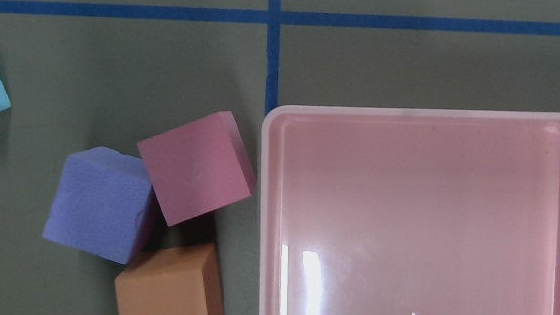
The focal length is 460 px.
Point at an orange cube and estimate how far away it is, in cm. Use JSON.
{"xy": [168, 289], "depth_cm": 31.5}
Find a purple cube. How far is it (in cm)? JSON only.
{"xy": [104, 206], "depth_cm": 31.7}
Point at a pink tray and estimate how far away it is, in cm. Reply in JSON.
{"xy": [431, 236], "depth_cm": 37.8}
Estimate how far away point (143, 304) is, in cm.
31.4
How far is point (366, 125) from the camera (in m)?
0.368
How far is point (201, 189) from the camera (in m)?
0.313
